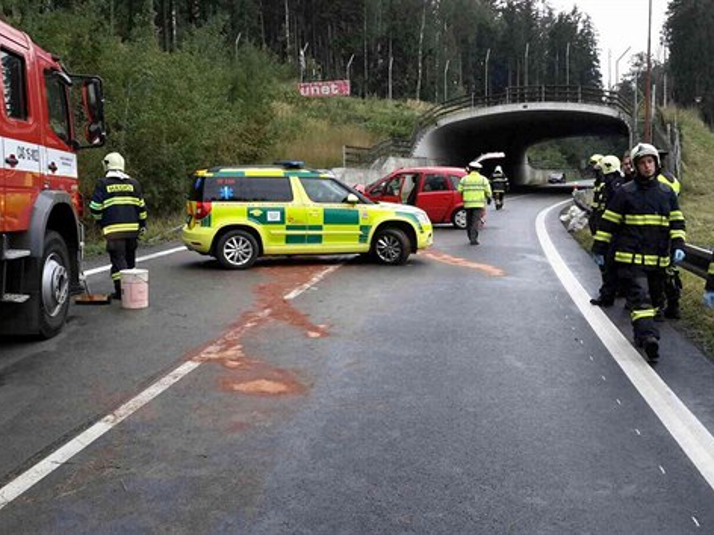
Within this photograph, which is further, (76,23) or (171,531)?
(76,23)

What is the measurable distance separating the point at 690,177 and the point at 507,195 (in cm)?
1363

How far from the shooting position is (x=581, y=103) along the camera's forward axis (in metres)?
48.5

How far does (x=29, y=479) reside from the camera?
4271mm

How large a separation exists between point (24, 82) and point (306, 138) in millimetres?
32344

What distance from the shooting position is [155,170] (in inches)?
852

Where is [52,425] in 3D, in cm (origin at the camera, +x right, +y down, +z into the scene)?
(-191, 99, 520)

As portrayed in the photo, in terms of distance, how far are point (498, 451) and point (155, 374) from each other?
3.03 meters

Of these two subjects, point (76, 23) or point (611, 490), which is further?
point (76, 23)

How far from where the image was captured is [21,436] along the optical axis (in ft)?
16.4

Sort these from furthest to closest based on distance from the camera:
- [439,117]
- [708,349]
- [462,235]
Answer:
[439,117] > [462,235] > [708,349]

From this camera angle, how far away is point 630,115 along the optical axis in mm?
46283

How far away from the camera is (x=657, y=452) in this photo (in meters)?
4.59

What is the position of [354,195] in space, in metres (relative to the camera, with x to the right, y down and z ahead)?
(-0.03, -1.18, 13.41)

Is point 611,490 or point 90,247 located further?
point 90,247

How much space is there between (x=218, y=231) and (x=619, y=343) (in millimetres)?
7265

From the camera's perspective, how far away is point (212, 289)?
1097 centimetres

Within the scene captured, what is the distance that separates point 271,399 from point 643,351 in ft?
11.5

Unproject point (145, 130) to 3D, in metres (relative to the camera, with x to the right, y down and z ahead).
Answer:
(-5.40, -3.51, 21.10)

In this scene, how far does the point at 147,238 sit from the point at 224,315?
387 inches

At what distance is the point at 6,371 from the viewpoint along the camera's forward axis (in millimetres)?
6654

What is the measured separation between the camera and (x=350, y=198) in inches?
526

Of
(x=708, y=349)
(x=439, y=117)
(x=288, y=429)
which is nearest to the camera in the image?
(x=288, y=429)
